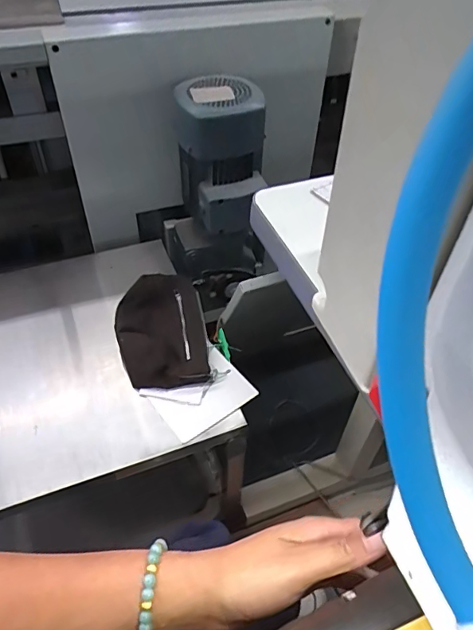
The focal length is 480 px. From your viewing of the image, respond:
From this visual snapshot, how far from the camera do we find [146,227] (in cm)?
106.2

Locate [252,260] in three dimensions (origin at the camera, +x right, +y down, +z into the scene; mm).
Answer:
(33, -116, 1016)

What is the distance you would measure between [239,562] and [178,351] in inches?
19.10

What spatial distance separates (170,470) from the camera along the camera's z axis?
0.960 m

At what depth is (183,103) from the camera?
30.32 inches

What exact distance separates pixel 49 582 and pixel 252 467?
2.140ft

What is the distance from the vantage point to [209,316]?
42.63 inches

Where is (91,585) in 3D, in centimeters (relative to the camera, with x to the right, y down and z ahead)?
(-8.8, 16.3, 28.8)

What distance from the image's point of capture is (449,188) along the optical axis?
0.246ft

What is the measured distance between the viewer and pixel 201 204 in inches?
34.37

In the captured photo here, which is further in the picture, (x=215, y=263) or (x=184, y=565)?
(x=215, y=263)

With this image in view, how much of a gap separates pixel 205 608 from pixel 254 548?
43mm

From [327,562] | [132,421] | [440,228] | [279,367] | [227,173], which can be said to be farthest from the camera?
[279,367]

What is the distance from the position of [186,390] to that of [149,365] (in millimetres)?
70

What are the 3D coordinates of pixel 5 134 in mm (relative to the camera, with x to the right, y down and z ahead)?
(-417, -326, 866)

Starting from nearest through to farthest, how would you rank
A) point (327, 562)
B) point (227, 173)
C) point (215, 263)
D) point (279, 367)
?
point (327, 562) → point (227, 173) → point (215, 263) → point (279, 367)

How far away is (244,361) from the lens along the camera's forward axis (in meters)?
1.202

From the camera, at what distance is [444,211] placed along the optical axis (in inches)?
3.00

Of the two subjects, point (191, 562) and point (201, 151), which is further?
point (201, 151)

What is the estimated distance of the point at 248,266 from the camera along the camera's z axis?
3.350 feet

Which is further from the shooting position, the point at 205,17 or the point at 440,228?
the point at 205,17

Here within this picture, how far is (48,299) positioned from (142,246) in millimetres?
211

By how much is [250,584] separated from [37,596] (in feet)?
0.422
